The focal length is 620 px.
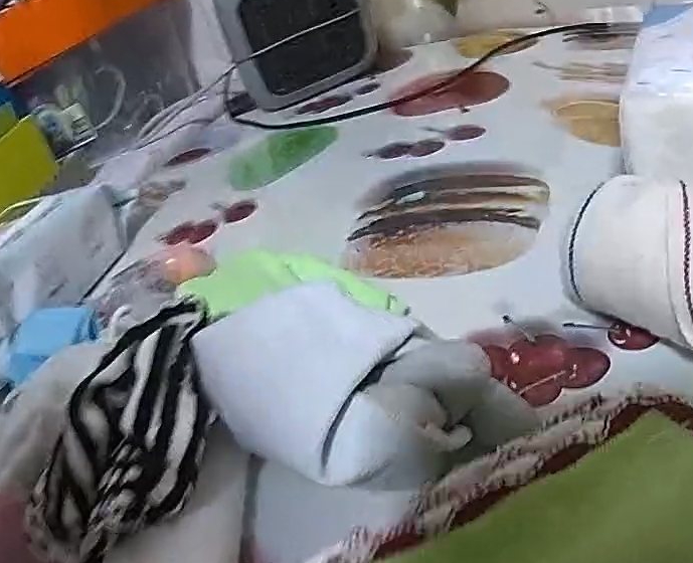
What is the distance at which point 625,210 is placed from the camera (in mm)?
168

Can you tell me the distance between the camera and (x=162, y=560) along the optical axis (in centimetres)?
14.9

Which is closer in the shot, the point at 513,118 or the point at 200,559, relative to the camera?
the point at 200,559

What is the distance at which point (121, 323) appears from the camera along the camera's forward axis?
0.246 metres

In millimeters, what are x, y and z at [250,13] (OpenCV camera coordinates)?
(-85, -211, 455)

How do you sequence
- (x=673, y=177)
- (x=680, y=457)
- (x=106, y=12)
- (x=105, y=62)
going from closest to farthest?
(x=680, y=457) → (x=673, y=177) → (x=106, y=12) → (x=105, y=62)

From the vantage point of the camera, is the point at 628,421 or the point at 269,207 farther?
the point at 269,207

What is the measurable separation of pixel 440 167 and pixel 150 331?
0.185m

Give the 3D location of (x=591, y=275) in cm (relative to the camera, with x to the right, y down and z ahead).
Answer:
(7.3, -0.3, 17.5)

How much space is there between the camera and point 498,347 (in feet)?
0.656

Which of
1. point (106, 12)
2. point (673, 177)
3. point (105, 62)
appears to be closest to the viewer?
point (673, 177)

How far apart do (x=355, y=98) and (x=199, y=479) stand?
36.8cm

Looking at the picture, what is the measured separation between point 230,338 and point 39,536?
11.1cm

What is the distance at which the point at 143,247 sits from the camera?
1.252 feet

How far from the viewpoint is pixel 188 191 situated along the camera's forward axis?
0.429 metres

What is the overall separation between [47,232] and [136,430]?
0.219 m

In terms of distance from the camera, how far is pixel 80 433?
0.166 meters

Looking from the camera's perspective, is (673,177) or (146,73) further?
(146,73)

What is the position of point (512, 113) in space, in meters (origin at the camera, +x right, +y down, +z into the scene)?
(0.093, -0.104, 0.354)

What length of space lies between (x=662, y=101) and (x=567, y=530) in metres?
0.163

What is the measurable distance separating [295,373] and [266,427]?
0.61 inches

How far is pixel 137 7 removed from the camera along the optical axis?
0.609 m

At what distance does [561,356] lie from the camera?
0.611ft
